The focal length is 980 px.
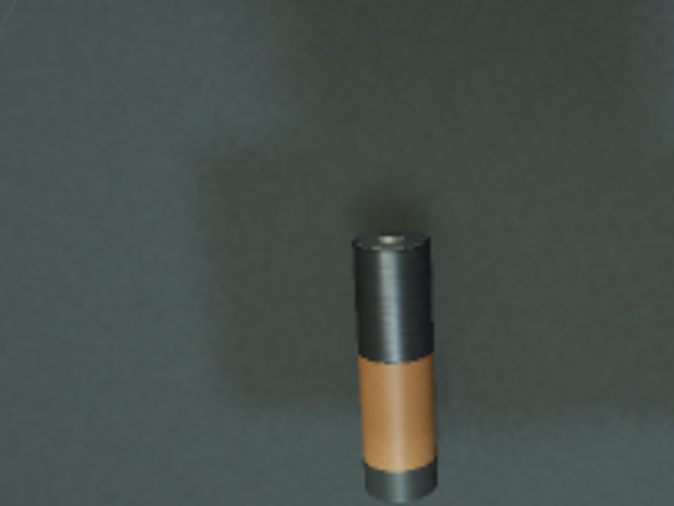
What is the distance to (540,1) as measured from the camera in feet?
0.707

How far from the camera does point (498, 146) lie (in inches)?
8.95

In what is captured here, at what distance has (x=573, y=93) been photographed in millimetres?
219

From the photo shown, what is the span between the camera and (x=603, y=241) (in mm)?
227

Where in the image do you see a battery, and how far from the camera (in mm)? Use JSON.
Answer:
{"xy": [396, 363], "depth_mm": 230}

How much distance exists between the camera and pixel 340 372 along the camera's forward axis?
10.01 inches

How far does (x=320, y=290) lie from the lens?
0.249 m
